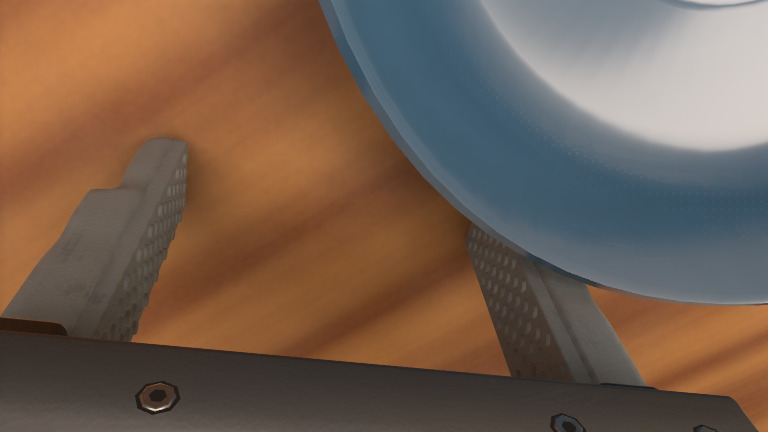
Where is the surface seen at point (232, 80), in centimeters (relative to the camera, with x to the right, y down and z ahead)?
(-3.7, -3.3, 14.5)

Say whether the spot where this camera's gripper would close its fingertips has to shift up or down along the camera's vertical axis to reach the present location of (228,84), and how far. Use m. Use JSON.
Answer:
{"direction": "up", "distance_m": 0.026}

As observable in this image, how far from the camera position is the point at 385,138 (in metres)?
0.157

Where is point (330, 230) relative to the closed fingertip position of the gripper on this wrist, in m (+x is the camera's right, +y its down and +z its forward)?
(-0.002, 0.010, 0.006)

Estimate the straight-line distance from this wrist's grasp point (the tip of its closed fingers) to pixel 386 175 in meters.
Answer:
0.015

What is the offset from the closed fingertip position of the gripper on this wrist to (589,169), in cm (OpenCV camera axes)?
(6.0, -0.5, -2.7)

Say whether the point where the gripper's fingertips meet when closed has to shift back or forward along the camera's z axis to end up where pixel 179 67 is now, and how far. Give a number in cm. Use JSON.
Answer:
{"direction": "back", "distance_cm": 2.1}

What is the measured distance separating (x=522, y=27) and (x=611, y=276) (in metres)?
0.056

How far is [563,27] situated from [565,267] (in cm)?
5.4

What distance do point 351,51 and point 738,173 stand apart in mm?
105

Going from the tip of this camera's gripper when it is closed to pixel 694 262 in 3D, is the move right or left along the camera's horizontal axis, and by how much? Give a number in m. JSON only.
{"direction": "right", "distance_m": 0.081}

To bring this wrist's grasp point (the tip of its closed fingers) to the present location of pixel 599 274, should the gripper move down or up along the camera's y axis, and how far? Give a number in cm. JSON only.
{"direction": "down", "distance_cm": 1.7}

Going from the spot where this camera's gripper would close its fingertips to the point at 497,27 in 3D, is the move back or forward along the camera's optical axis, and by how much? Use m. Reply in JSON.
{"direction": "back", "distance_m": 0.037}

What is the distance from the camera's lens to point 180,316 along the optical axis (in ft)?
0.597

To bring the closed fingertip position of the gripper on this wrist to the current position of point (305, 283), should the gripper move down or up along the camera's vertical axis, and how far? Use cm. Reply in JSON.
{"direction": "down", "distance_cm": 2.6}

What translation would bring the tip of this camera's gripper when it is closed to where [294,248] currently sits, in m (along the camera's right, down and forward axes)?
(-0.013, 0.015, 0.008)

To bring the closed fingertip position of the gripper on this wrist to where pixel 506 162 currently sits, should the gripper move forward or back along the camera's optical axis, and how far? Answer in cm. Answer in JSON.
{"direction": "back", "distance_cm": 4.2}

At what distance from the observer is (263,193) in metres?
0.162

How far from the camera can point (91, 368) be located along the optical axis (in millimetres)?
70

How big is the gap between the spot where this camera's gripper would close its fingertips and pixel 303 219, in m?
0.012
